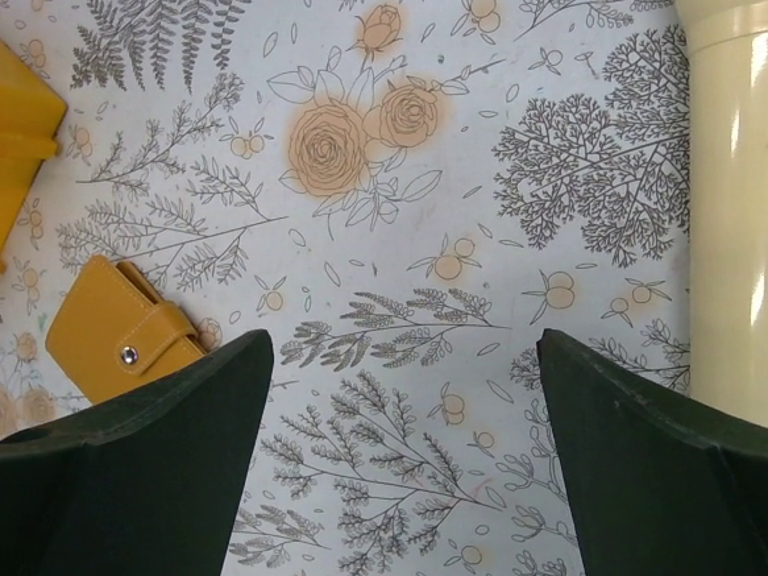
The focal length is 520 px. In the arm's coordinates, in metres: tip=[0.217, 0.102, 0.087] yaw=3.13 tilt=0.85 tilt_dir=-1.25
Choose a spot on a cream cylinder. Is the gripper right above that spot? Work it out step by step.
Cream cylinder: pixel (752, 11)
Where the gripper would land: (468, 310)
Gap right in the picture ≈ 0.092 m
Gap up in the picture ≈ 0.095 m
Picture right, in the arm's axes = (cos(yaw), sin(yaw)) = (cos(3.13), sin(3.13)) = (-1.000, 0.012)
Picture up, in the arm's axes = (-sin(yaw), cos(yaw)) = (-0.012, -1.000)
Move = gap right × picture right + gap up × picture up = 0.092 × (-1.000, 0.012) + 0.095 × (-0.012, -1.000) = (-0.093, -0.094) m
Goal = tip + move = (0.217, 0.102) + (-0.093, -0.094) = (0.124, 0.008) m
Distance to move = √((-0.093)² + (-0.094)²) = 0.132 m
Lined up (within 0.02 m)? 0.132 ≥ 0.02, so no
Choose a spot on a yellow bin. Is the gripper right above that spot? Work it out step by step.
Yellow bin: pixel (27, 112)
Where the gripper would land: (468, 310)
Gap right in the picture ≈ -0.229 m
Gap up in the picture ≈ 0.096 m
Picture right, in the arm's axes = (cos(yaw), sin(yaw)) = (cos(3.13), sin(3.13)) = (-1.000, 0.012)
Picture up, in the arm's axes = (-sin(yaw), cos(yaw)) = (-0.012, -1.000)
Move = gap right × picture right + gap up × picture up = -0.229 × (-1.000, 0.012) + 0.096 × (-0.012, -1.000) = (0.228, -0.099) m
Goal = tip + move = (0.217, 0.102) + (0.228, -0.099) = (0.445, 0.003) m
Distance to move = √(0.228² + (-0.099)²) = 0.249 m
Lined up (within 0.02 m)? 0.249 ≥ 0.02, so no
